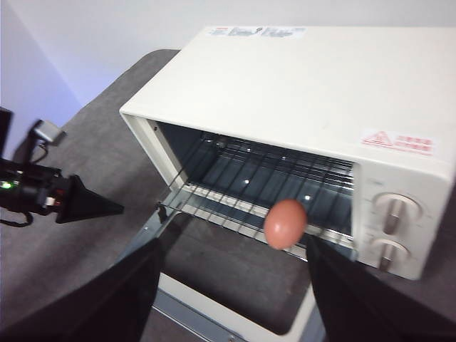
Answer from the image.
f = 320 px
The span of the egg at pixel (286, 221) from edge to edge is 4.9 cm.
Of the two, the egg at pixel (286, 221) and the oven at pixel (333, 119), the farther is the egg.
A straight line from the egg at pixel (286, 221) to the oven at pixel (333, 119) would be 13.1 cm long.
